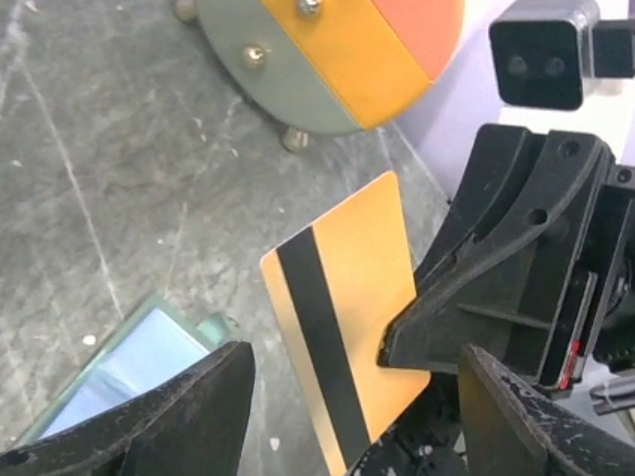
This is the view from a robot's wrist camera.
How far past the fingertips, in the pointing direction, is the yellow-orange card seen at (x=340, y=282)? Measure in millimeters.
25

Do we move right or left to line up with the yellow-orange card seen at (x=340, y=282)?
left

